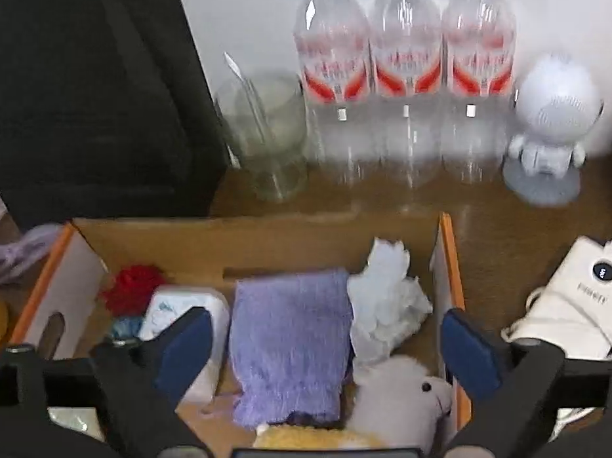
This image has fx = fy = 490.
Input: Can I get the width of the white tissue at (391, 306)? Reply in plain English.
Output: Roughly 57 mm.
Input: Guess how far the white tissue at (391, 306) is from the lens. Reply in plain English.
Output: Roughly 340 mm.
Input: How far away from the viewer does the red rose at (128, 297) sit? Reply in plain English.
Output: It's about 385 mm away.
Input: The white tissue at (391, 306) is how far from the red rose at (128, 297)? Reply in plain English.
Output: They're about 218 mm apart.
